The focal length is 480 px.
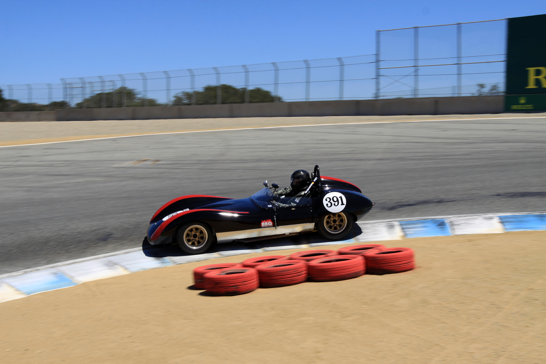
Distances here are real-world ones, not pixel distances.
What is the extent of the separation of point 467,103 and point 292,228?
18949 mm

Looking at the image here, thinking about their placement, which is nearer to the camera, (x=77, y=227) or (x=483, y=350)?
(x=483, y=350)

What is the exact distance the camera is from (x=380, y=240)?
7.41 m

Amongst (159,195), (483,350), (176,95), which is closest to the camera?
(483,350)

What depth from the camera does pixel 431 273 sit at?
5266 mm

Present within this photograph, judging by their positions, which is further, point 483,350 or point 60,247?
point 60,247

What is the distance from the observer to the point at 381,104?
25.2 m

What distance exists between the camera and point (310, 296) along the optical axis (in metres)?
4.95

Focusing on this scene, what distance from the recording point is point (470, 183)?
10219 mm

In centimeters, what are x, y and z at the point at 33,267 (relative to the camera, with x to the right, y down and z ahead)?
(-346, 124, 686)

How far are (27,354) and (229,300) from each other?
198cm

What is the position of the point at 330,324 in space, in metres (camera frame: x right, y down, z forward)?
(0.50, 1.24, 4.13)

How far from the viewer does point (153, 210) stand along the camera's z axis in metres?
9.18

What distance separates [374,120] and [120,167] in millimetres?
13148

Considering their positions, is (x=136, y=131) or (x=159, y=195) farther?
(x=136, y=131)

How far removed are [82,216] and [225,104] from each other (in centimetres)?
2122

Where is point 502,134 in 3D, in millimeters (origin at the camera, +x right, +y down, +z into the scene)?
(7960, -1661, 16453)

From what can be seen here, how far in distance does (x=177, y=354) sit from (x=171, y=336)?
1.23 ft

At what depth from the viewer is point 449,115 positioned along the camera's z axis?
23.3 metres

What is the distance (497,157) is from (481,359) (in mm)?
10411

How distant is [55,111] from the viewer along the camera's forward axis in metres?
35.8

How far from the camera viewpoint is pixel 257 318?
445 centimetres

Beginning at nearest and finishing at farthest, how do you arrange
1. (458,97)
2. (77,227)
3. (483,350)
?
1. (483,350)
2. (77,227)
3. (458,97)
